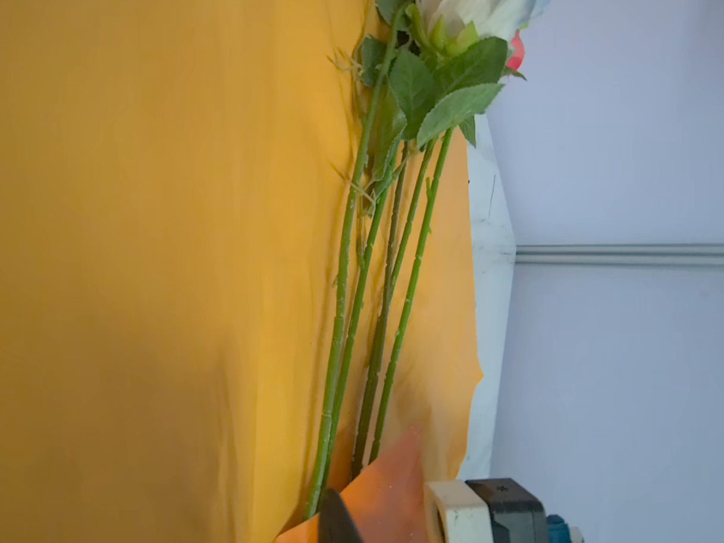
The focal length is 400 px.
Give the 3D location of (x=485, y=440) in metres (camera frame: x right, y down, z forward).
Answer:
(0.196, 0.264, 0.717)

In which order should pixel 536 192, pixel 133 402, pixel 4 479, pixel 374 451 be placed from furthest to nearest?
pixel 536 192 → pixel 374 451 → pixel 133 402 → pixel 4 479

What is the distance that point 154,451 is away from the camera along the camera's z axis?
0.430 feet

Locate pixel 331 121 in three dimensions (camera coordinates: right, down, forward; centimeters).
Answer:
(-2.0, -8.0, 23.1)

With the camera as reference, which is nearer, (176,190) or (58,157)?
(58,157)

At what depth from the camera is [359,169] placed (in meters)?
0.254

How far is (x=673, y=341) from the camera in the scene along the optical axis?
0.805 meters

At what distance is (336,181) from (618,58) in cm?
44.8

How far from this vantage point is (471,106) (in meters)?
0.265

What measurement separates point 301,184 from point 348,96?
0.074 metres

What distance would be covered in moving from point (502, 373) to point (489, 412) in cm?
16.2

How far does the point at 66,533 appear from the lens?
0.103 m

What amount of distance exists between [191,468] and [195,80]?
0.460 ft

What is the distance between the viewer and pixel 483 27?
278 mm

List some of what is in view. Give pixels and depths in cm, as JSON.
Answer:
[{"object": "green stems", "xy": [362, 303], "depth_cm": 26.0}]

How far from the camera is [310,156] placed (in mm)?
213

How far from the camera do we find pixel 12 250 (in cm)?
8.9

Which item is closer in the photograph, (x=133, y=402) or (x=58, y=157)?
(x=58, y=157)
